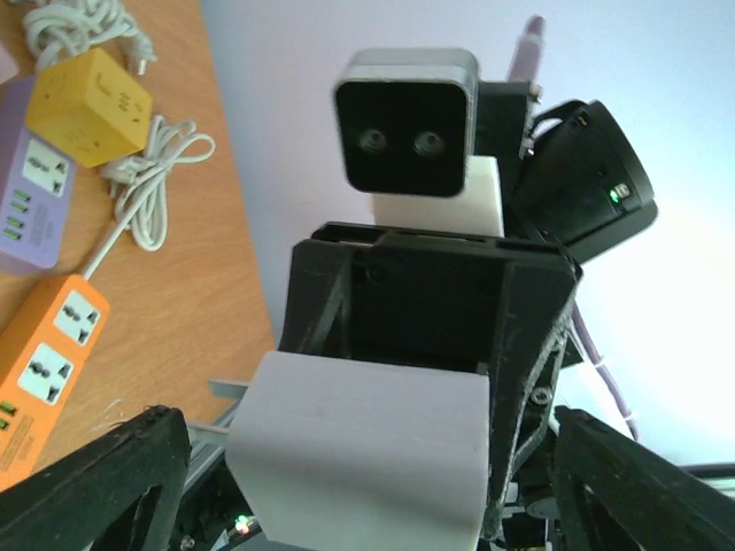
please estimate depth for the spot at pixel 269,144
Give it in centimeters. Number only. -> 76.0
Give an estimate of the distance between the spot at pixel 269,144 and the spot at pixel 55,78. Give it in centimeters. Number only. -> 44.0
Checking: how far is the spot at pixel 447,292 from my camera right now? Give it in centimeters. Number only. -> 15.6
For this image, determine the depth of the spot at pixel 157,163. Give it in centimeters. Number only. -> 48.7
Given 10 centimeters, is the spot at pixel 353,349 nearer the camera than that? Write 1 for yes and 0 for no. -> 0
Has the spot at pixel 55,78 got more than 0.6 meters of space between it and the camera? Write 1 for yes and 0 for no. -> 0
